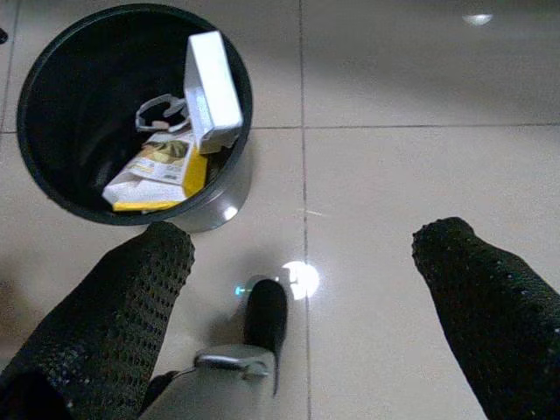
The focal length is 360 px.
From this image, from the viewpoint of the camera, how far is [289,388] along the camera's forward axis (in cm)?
56.9

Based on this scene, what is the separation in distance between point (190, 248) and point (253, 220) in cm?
52.1

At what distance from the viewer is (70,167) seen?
0.431 metres

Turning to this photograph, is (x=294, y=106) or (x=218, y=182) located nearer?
(x=218, y=182)

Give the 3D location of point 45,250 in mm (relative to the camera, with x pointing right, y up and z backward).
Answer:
(-386, -80, -589)

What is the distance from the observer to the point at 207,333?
589 mm

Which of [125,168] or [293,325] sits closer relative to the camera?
[125,168]

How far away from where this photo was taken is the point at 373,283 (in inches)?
23.80

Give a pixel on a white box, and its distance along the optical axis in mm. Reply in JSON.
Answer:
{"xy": [212, 89], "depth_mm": 374}

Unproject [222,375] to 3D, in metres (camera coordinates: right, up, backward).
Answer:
(-0.037, -0.120, -0.245)

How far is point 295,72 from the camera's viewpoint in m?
0.665

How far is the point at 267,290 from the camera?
57.9 cm

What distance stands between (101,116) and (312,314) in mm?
445

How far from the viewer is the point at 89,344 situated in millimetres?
58

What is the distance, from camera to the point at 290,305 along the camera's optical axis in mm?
597

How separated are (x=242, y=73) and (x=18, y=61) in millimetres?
529

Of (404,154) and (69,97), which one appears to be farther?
(404,154)

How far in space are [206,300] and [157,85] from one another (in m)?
0.351
